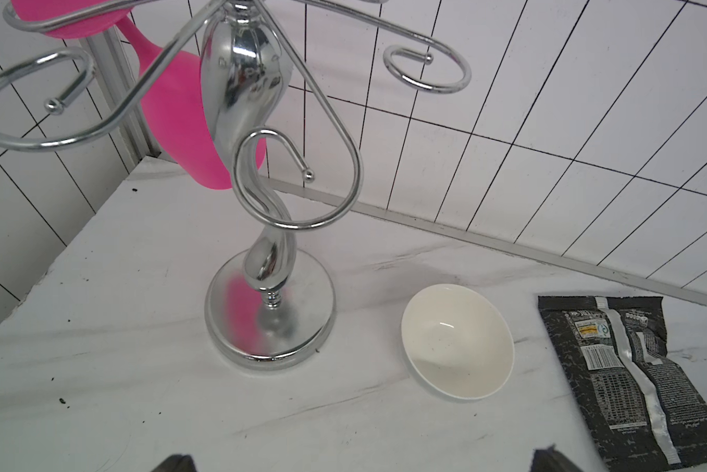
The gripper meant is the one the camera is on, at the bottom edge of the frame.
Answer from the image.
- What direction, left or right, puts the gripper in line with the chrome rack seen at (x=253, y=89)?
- It's left for the chrome rack seen at (x=253, y=89).
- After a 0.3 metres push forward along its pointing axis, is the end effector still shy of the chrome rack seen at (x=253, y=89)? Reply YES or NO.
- NO
